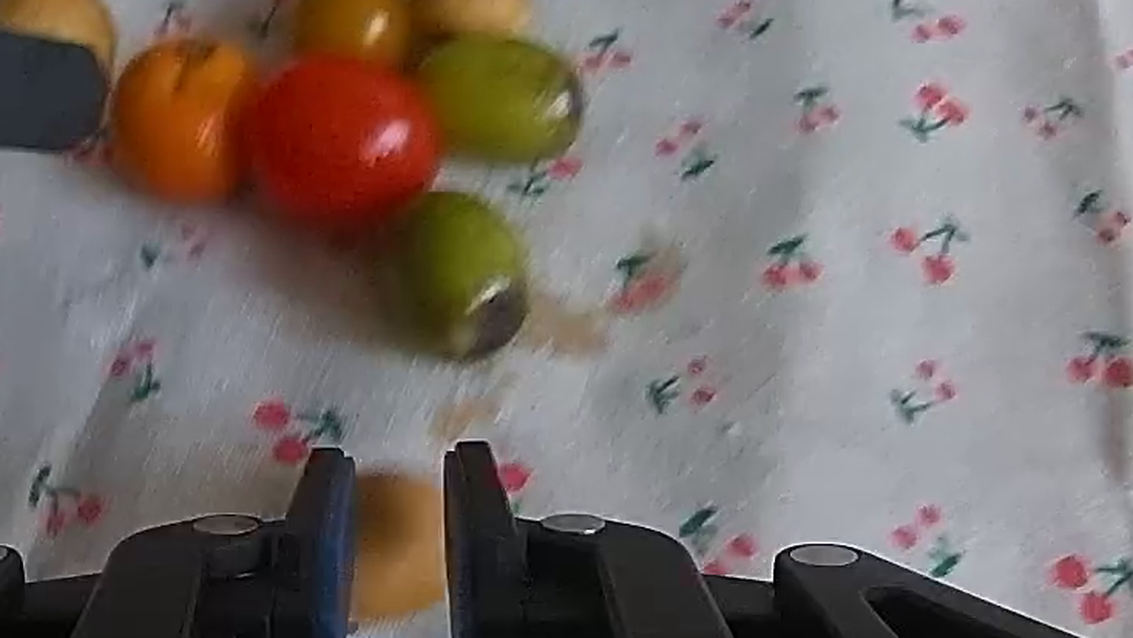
[INFO] required jaw opening for the red tomato at [343, 142]: 0.039 meters.
[INFO] measured depth of the red tomato at [343, 142]: 0.225 meters.
